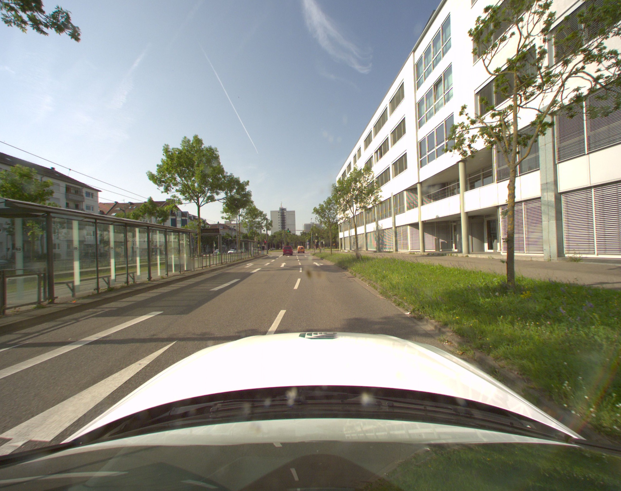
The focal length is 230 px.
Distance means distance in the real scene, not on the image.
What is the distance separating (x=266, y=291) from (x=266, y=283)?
6.81ft

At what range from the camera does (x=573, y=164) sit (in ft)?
31.3

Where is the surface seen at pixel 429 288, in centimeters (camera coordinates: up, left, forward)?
(-123, -325, 656)

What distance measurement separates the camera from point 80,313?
558cm

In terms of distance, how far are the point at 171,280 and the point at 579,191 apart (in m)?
18.8

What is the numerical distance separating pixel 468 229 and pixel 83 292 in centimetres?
2223

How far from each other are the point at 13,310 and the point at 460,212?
2040 centimetres

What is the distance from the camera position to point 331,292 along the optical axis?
25.6ft

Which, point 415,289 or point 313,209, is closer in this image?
point 415,289

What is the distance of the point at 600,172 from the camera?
8.73 metres

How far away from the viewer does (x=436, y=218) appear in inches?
777

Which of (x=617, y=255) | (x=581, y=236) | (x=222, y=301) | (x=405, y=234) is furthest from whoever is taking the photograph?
(x=405, y=234)

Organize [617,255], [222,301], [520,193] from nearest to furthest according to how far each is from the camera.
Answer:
[222,301] → [617,255] → [520,193]

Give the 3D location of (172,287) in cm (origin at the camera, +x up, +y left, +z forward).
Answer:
(-170, 565, 923)

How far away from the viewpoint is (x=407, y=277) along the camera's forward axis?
7.95 m

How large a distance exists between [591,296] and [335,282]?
7267 millimetres

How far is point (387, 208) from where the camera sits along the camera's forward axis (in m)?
29.3

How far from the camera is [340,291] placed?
8.02 m

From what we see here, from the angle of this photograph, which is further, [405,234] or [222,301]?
[405,234]

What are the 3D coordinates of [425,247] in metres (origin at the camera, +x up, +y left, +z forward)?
(-0.26, -9.95, 20.99)

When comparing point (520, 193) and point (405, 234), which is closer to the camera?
point (520, 193)

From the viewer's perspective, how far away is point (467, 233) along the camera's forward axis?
15642 millimetres

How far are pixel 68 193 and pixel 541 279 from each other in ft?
210
